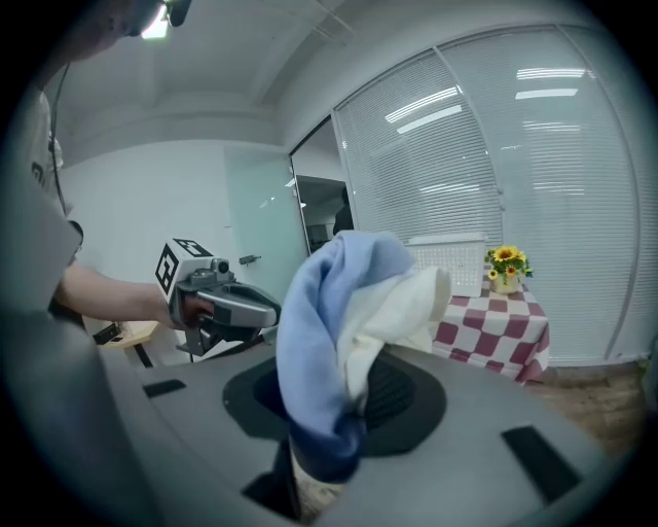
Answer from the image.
Would you say the spot at pixel (246, 302) or the spot at pixel (356, 215) is farther from the camera?
A: the spot at pixel (356, 215)
B: the spot at pixel (246, 302)
A
Depth-wise, the spot at pixel (276, 257) or the spot at pixel (396, 213): which comes first?
A: the spot at pixel (276, 257)
B: the spot at pixel (396, 213)
B
please estimate depth for the spot at pixel (369, 127)
A: 230.8cm
B: 505.5cm
C: 48.1cm
D: 105.4cm
D
Can you estimate how far the spot at pixel (246, 302) is from the spot at pixel (369, 127)?
A: 240.4cm
B: 154.5cm
B
At what distance from the camera does the spot at pixel (365, 152) appear?
A: 115.4cm
B: 242.9cm
A
Find the distance between the spot at pixel (356, 165) and the camera.
A: 13.6cm
B: 59.5cm
C: 28.4cm
D: 124.8cm
D
